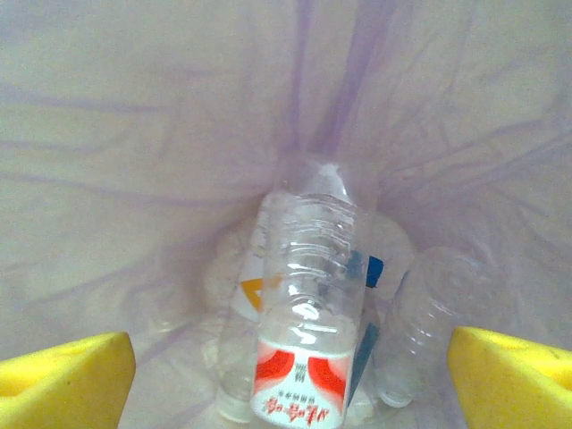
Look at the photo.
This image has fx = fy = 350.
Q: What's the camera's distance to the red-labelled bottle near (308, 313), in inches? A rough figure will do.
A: Roughly 8 inches.
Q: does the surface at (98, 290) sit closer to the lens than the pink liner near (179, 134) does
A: No.
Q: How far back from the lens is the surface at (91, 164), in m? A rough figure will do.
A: Roughly 0.13 meters.
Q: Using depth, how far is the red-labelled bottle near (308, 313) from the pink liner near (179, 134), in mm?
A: Roughly 124 millimeters.
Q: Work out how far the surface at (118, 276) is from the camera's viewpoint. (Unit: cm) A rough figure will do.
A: Roughly 19 centimeters.
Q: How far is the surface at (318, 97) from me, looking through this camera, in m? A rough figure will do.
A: Roughly 0.15 meters.
